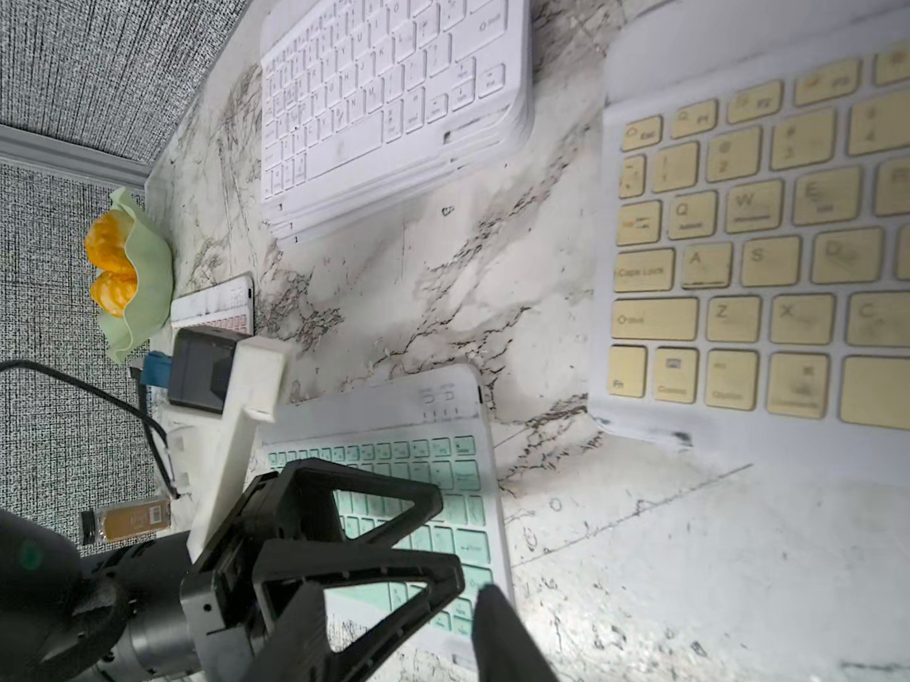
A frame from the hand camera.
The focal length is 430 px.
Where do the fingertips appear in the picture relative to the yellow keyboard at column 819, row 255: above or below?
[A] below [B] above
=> A
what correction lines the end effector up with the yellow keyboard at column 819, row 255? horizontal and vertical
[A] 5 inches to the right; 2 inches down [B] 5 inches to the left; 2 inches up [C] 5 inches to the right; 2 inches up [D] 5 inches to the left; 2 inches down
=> C
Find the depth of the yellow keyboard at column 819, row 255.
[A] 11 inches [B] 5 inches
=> B
